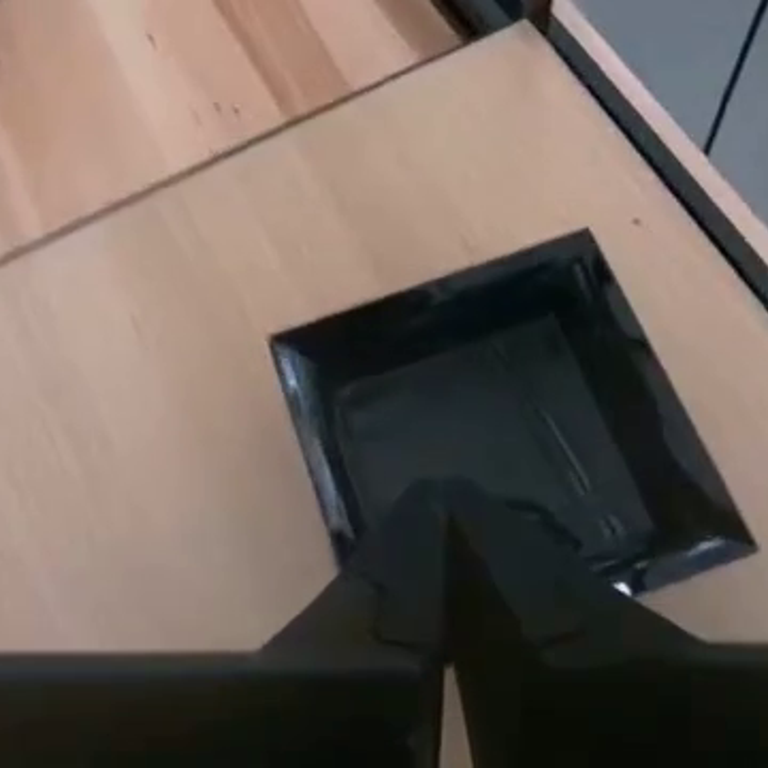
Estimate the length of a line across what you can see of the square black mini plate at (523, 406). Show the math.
Real size ≈ 6.5 cm
Edge pixels: (320, 509), (672, 392)
Size in pixels = √((672 − 320)² + (509 − 392)²) = 371 px
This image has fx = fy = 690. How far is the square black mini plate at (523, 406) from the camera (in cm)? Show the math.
Distance = focal length × real size ÷ size in pixels = 690 × 6.5 ÷ 371 = 12.1 cm
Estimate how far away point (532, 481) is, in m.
0.128
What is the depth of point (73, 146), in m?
0.232
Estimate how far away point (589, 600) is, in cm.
6.6
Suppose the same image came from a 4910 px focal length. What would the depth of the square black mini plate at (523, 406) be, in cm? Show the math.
Distance = focal length × real size ÷ size in pixels = 4910 × 6.5 ÷ 371 = 86.0 cm
